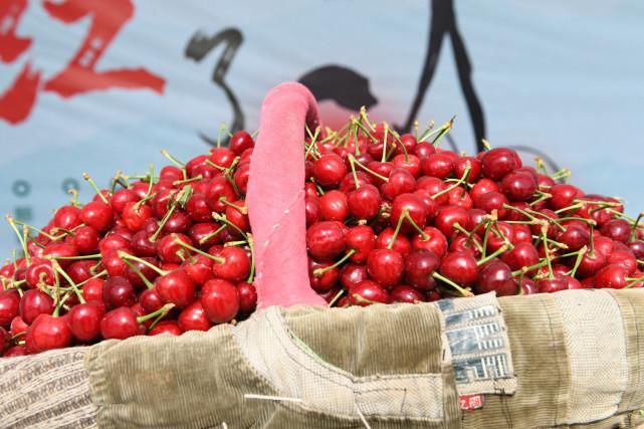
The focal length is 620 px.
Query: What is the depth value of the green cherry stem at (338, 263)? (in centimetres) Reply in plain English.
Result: Roughly 35.5 cm from the viewpoint.
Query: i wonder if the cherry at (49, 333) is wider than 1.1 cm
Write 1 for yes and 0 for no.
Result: 1
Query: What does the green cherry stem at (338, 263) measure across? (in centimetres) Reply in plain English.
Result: It measures about 0.2 cm.
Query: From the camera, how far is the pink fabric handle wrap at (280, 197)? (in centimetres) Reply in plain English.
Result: Depth: 33.4 cm.
